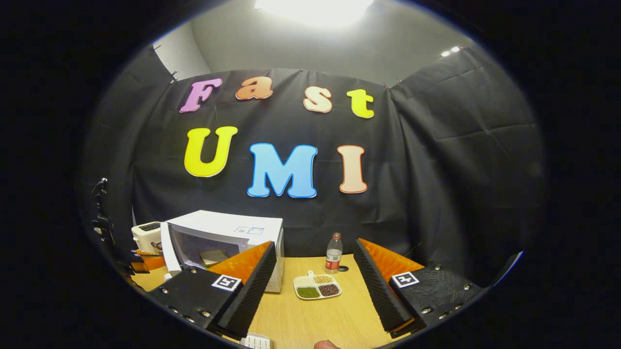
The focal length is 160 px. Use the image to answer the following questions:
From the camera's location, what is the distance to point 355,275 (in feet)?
1.664

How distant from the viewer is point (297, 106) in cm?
83.4

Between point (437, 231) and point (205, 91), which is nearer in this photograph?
point (437, 231)

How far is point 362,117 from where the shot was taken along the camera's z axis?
2.966 feet

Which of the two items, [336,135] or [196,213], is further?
[336,135]

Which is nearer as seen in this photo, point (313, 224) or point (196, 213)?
point (196, 213)

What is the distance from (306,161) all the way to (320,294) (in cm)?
69.4

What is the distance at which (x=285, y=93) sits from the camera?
83.1 centimetres

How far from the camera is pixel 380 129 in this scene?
90.4cm

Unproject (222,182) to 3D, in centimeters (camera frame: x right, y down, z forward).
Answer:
(-46.5, 3.2, 70.7)

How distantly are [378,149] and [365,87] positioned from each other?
0.587 m

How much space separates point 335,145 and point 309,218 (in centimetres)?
47.4

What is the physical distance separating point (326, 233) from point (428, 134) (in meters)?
0.859

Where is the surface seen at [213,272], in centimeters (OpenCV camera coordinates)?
(-6.4, 7.0, 6.8)

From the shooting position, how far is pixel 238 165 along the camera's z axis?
2.413 feet

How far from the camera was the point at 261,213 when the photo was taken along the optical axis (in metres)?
0.734

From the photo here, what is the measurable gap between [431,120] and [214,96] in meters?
1.344

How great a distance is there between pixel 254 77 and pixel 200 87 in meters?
0.427

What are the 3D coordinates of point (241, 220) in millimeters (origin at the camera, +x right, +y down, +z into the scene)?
(-293, 201, 572)

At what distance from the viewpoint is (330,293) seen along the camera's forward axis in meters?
0.380

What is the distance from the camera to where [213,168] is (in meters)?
0.699
